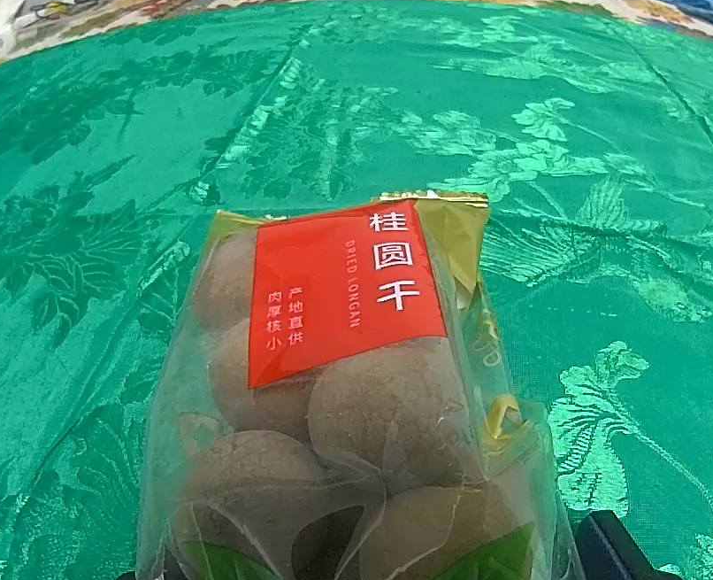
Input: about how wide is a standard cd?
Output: about 12 cm across
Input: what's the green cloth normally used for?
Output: it's normally used to cover and protect a table.
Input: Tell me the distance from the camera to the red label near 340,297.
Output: 9.8 cm
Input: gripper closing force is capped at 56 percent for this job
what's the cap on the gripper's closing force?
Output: it's capped at 56 percent.
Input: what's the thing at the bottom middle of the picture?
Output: a bag of dried longan
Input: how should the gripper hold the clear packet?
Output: gently, so the contents don't get crushed
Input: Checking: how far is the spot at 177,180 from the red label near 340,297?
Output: 16.4 cm
